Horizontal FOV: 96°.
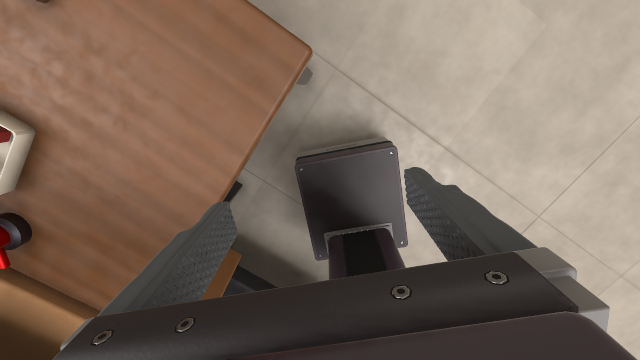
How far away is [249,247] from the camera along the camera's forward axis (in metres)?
1.491

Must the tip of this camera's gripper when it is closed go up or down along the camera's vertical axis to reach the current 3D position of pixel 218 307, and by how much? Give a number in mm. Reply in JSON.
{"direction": "down", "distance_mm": 17}

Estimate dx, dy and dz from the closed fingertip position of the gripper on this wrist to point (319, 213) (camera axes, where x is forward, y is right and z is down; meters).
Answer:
(0.978, -0.001, 0.119)

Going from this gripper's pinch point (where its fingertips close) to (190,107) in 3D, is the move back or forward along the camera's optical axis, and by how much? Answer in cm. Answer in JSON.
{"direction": "forward", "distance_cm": 31.2}

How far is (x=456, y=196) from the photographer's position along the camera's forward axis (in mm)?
128

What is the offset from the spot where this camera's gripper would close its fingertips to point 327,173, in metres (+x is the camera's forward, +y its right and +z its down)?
(0.926, 0.030, -0.039)

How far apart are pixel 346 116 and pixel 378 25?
0.378 m

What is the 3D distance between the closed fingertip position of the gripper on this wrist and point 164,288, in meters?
0.098

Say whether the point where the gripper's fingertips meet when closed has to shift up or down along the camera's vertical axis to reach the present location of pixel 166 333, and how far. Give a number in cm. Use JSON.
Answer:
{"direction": "down", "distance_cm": 2.1}

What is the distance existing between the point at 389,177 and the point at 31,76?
98.8 centimetres

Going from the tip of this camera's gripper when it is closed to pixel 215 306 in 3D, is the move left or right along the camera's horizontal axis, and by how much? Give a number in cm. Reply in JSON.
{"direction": "left", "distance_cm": 2.5}

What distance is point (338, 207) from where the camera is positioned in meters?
1.154

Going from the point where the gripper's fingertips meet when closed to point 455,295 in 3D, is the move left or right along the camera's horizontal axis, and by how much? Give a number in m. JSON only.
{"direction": "right", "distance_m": 0.030}

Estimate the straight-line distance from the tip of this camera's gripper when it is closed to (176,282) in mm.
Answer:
93

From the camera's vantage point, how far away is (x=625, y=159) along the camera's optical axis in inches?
52.20

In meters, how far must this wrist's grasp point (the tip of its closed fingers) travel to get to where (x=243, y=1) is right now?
0.407

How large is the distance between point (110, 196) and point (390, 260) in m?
0.774

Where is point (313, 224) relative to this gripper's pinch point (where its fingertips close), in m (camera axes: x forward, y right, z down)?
(0.993, -0.025, 0.165)

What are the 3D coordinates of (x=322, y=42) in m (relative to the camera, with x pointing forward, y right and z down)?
(1.193, 0.010, -0.563)

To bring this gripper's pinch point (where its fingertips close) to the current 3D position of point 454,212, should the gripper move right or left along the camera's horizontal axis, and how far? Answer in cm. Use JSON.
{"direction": "right", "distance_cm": 5.5}
